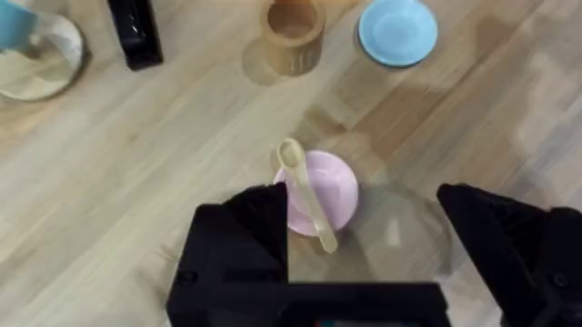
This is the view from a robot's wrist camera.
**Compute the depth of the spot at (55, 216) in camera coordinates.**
roughly 0.314 m

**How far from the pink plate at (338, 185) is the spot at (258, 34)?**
roughly 0.182 m

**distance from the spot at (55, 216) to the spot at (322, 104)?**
roughly 0.280 m

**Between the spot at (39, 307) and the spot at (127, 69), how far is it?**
roughly 0.240 m

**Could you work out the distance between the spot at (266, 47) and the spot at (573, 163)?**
roughly 0.314 m

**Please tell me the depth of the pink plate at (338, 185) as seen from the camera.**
roughly 0.311 m

